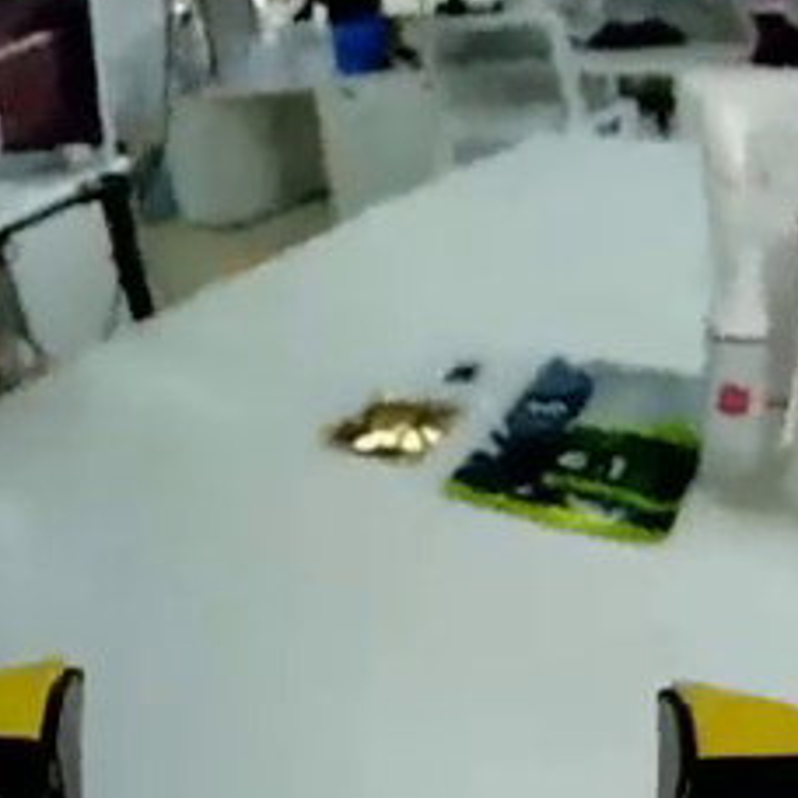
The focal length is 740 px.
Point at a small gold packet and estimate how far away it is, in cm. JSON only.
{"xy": [400, 421], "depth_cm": 42.4}
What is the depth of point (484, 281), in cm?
60.9
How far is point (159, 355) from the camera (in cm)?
58.5
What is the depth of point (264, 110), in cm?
348.6
